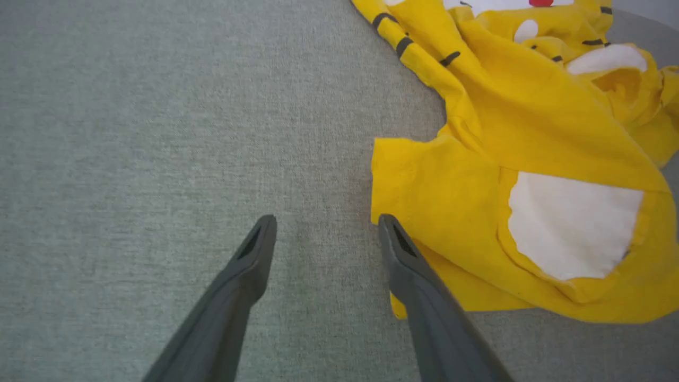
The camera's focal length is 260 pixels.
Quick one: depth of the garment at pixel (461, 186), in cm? Approx. 13.3 cm.
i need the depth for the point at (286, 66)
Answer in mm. Approx. 177 mm.
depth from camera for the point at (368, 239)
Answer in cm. Approx. 14.4 cm.
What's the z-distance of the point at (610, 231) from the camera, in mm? Approx. 132 mm.
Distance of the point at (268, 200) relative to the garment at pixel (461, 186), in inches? Approx. 4.0 in.
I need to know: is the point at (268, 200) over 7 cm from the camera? Yes.
